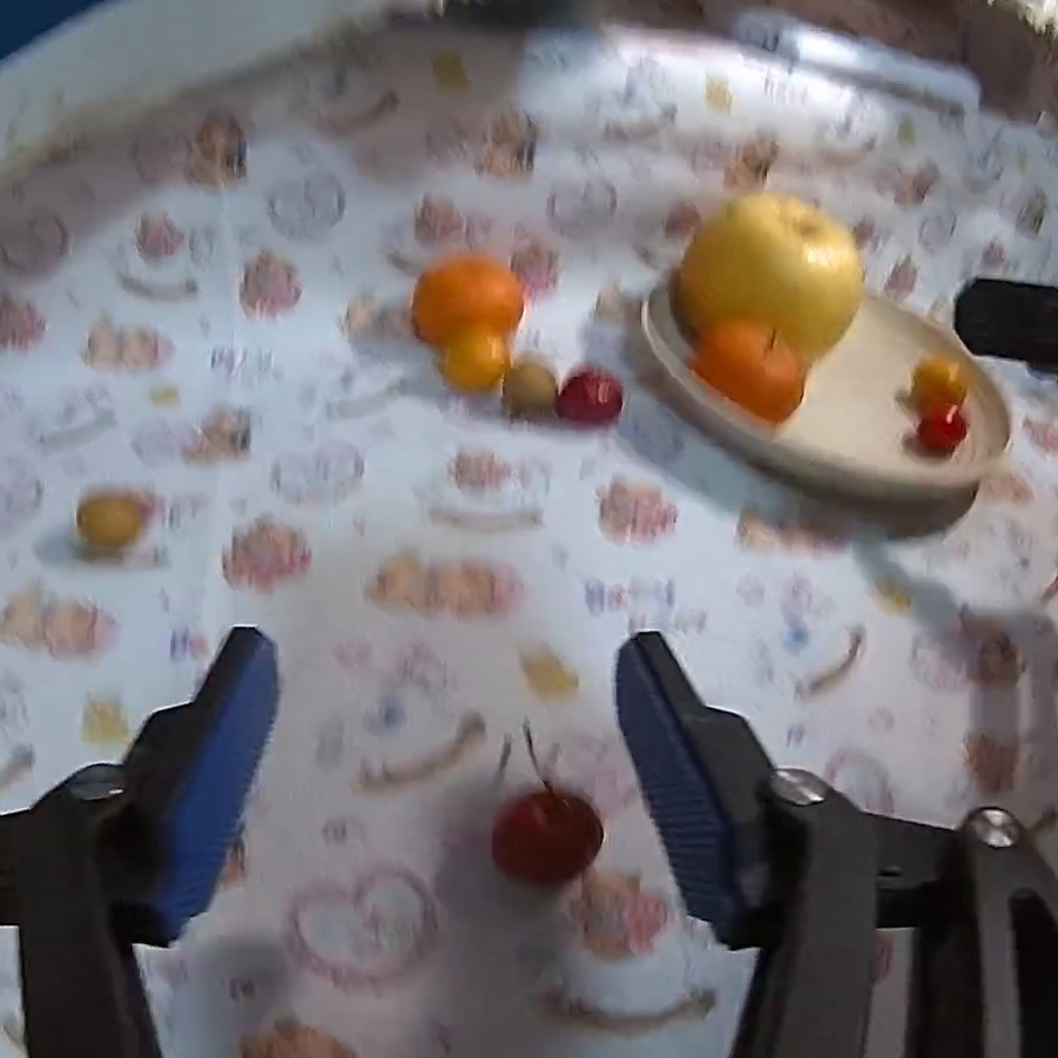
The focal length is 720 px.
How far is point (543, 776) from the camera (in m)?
0.178
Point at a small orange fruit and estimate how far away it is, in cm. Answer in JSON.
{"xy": [465, 289], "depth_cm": 31.8}
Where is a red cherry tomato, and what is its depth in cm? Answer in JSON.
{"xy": [942, 432], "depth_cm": 26.9}
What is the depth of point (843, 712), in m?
0.187
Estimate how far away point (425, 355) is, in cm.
34.2
